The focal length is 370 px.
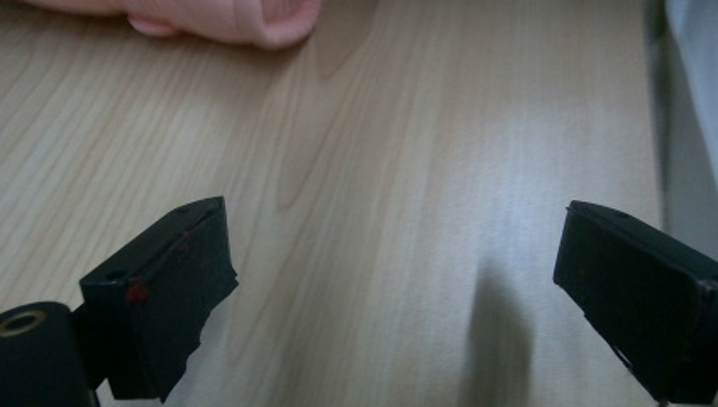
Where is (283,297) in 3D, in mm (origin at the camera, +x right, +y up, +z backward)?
(-23, -30, -114)

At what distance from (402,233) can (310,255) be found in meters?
0.03

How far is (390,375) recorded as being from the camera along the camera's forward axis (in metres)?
0.11

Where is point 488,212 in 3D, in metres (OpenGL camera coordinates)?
(0.045, -0.003, -0.125)

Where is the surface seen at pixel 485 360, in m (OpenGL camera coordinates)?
(0.037, -0.046, -0.107)

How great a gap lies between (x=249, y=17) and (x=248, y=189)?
0.06m

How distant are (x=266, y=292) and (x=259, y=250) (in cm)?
1.4

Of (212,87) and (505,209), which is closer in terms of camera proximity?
(505,209)

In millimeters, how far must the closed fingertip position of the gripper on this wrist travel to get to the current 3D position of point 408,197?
18

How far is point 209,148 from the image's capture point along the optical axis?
13.6 centimetres

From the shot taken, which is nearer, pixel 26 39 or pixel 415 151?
pixel 415 151

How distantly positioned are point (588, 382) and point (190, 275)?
11.1 centimetres

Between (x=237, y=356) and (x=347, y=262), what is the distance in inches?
1.70

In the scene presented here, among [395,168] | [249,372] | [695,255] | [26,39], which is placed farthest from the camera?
[26,39]

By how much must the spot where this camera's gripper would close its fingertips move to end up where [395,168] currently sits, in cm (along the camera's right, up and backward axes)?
(0.3, 1.9, -1.9)

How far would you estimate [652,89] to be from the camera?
0.14 m

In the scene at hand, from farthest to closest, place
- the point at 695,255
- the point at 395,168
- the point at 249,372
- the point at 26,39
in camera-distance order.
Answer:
the point at 26,39 > the point at 395,168 > the point at 249,372 > the point at 695,255

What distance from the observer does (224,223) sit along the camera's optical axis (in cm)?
9.1

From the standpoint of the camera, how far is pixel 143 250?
6.9cm

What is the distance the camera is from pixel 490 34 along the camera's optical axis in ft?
0.51

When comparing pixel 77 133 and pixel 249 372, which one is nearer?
pixel 249 372

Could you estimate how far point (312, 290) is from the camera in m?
0.12

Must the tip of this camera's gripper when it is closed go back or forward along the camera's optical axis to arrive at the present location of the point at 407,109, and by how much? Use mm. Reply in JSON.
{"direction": "forward", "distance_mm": 29}

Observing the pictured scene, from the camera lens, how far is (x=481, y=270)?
117mm

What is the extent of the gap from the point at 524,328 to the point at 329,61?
0.398 ft

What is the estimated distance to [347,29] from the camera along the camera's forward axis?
0.517ft

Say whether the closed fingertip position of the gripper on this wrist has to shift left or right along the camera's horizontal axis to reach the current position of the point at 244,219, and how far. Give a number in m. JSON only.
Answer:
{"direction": "left", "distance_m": 0.049}
